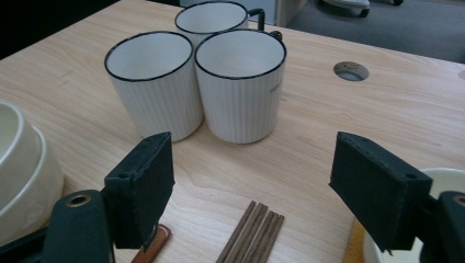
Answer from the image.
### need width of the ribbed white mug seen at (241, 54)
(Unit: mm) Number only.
77

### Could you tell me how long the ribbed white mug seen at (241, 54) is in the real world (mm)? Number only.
121

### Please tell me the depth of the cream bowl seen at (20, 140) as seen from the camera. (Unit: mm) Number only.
174

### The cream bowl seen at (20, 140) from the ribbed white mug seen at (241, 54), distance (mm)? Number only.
210

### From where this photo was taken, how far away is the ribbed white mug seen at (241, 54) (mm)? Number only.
262

